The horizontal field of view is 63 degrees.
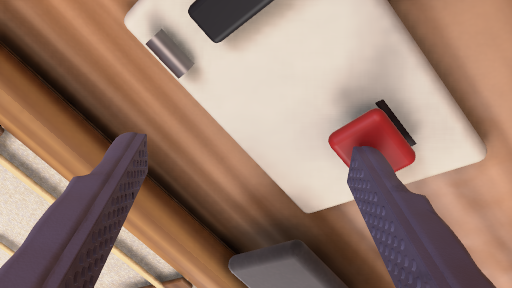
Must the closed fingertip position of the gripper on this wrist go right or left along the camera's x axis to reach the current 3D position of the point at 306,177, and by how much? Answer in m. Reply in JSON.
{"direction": "right", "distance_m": 0.028}

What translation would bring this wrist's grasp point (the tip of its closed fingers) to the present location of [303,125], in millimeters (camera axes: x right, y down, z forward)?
(24, -14, 22)

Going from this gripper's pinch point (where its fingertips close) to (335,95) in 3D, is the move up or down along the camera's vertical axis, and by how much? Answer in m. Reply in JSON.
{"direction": "up", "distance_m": 0.026}

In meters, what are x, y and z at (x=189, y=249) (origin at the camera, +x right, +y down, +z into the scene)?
(-0.040, 0.064, 0.254)

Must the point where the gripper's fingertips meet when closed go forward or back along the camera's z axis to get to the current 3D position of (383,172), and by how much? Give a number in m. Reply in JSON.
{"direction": "back", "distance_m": 0.023}

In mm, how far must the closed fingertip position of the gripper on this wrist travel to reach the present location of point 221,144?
66

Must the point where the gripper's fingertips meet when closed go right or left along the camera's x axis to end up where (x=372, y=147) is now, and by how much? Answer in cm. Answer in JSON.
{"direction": "right", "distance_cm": 4.8}

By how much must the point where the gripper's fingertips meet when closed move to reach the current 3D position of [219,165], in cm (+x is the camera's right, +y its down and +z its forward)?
(-1.9, 0.7, 7.6)

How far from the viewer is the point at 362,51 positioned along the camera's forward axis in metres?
0.16

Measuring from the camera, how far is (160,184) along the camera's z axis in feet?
0.91

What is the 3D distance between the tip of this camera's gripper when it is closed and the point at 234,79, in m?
0.04

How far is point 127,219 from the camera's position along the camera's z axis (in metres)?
0.24

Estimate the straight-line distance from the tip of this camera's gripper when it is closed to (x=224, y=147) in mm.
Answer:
66

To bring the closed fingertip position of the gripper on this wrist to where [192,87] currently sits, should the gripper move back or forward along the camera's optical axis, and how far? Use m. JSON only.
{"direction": "forward", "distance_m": 0.030}

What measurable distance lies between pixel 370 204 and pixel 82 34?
0.539 ft

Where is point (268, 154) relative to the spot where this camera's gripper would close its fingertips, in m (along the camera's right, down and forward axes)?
(0.009, -0.001, 0.042)

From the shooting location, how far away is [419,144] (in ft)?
0.58

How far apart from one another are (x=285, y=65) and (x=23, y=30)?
149 mm

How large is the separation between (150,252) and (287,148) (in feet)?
0.52

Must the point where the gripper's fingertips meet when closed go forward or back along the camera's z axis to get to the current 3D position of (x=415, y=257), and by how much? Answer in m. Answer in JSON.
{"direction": "back", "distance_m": 0.063}
